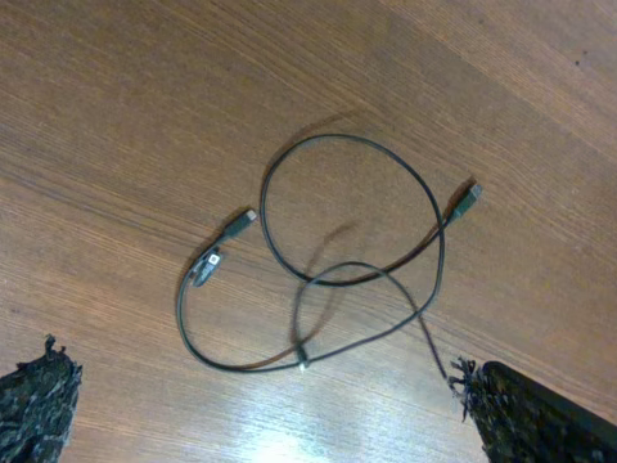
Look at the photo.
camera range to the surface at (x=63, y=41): 11.6 inches
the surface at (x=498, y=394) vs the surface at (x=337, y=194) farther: The surface at (x=337, y=194)
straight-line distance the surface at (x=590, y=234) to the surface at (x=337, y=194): 12.6 inches
